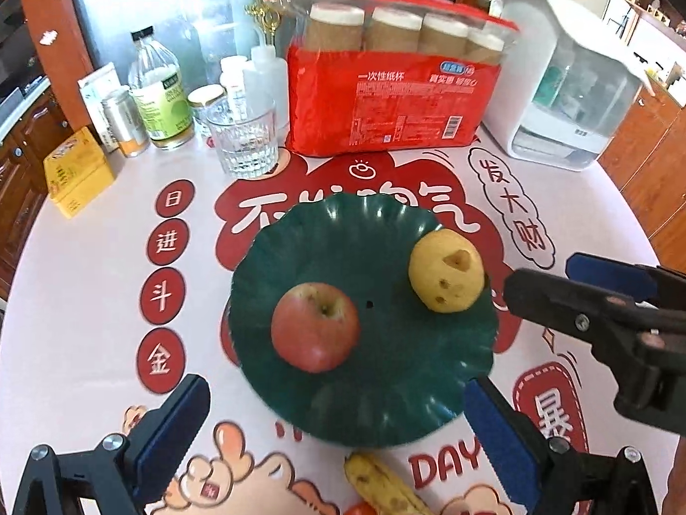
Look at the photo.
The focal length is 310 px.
I'd like to know which is nearer the camera: the red package located at (x=352, y=101) or the red apple located at (x=314, y=321).
red apple

What's the depth to the banana located at (x=394, y=499) in mm? No need to be exact. Leave out the unit.
181

What's the distance from my viewpoint to the large yellow fruit located at (x=446, y=267) in mm? No need to be exact. Leave out the unit.
236

How wide do my fingers need to spread to hold the red apple located at (x=314, y=321) in mm? No need to be exact. Leave out the unit.
63

Kindly provide the distance between the red apple located at (x=314, y=321) and the red package located at (x=352, y=101). [mm] No need to be exact. Leave out the unit.
246

Distance, the banana located at (x=394, y=499) to the large yellow fruit located at (x=446, y=267) in mm? No need to be exact. Leave out the unit.
184

